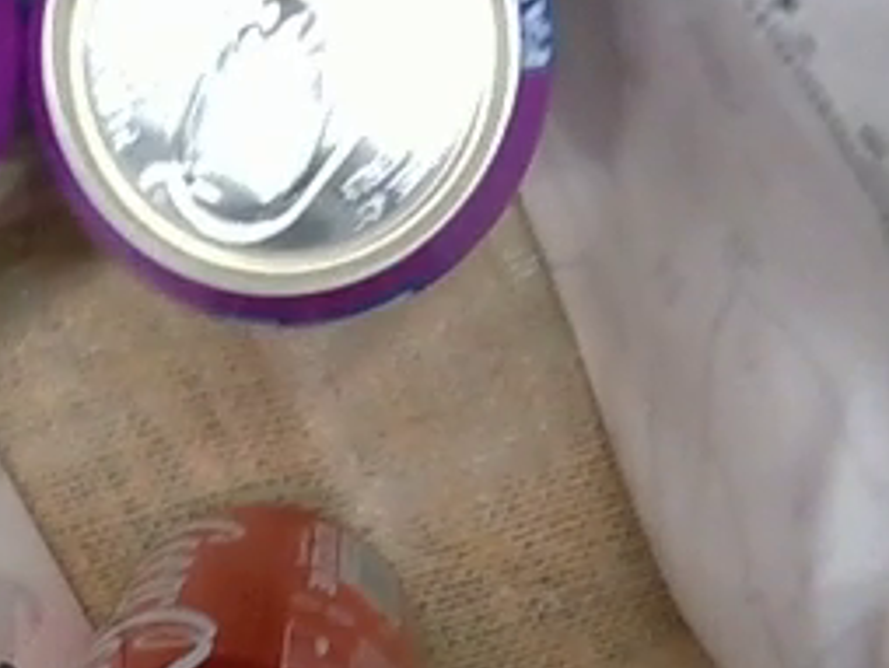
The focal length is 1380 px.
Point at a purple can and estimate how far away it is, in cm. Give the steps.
Pixel: (295, 22)
Endpoints: (35, 7), (543, 91)
Apparent size = sqrt((543 - 35)^2 + (91 - 7)^2) = 515 px
Real size: about 5.9 cm
Distance from the camera = focal length * real size / apparent size = 1380 * 5.9 / 515 = 15.8 cm
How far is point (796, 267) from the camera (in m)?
0.171
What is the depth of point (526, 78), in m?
0.158
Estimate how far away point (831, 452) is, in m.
0.174
